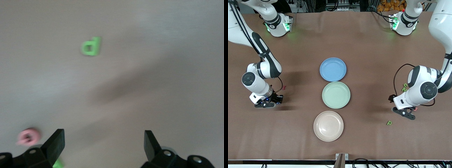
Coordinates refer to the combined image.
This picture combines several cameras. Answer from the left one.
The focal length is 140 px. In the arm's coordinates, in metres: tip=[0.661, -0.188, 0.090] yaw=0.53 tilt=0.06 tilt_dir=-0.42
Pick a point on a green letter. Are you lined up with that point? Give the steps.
Green letter: at (91, 46)
Spot straight below the gripper: (105, 110)
Offset right in the image ≈ -0.023 m
Offset up in the image ≈ 0.120 m
Image right, in the arm's axes = (cos(yaw), sin(yaw)) = (cos(0.53), sin(0.53)) = (0.863, 0.506)
Image up, in the arm's axes = (-sin(yaw), cos(yaw)) = (-0.506, 0.863)
Move = offset right × image right + offset up × image up = -0.023 × (0.863, 0.506) + 0.120 × (-0.506, 0.863) = (-0.081, 0.092) m
New position = tip + move = (0.661, -0.188) + (-0.081, 0.092) = (0.580, -0.096) m
Length of the move = √((-0.081)² + 0.092²) = 0.123 m
Lined up (within 0.02 m)? 0.123 ≥ 0.02, so no
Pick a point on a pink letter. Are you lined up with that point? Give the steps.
Pink letter: at (28, 136)
Spot straight below the gripper: (105, 110)
Offset right in the image ≈ -0.153 m
Offset up in the image ≈ -0.049 m
Image right, in the arm's axes = (cos(yaw), sin(yaw)) = (cos(0.53), sin(0.53)) = (0.863, 0.506)
Image up, in the arm's axes = (-sin(yaw), cos(yaw)) = (-0.506, 0.863)
Move = offset right × image right + offset up × image up = -0.153 × (0.863, 0.506) + (-0.049) × (-0.506, 0.863) = (-0.107, -0.120) m
New position = tip + move = (0.661, -0.188) + (-0.107, -0.120) = (0.554, -0.308) m
Length of the move = √((-0.107)² + (-0.120)²) = 0.161 m
Lined up (within 0.02 m)? 0.161 ≥ 0.02, so no
